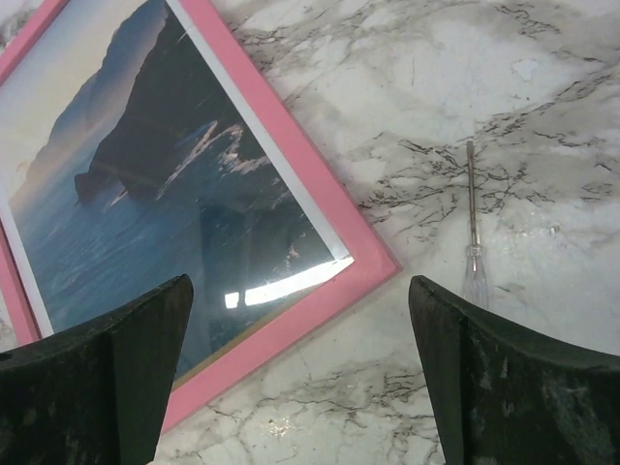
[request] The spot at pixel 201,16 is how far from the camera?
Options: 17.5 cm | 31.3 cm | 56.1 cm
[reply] 31.3 cm
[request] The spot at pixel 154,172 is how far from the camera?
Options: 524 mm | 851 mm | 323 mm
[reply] 323 mm
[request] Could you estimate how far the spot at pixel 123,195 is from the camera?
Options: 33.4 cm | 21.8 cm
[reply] 33.4 cm
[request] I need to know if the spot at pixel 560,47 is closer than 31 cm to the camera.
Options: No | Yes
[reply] Yes
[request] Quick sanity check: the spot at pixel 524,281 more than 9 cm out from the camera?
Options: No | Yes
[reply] Yes
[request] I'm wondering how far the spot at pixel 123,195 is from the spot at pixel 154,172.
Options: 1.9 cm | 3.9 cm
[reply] 3.9 cm
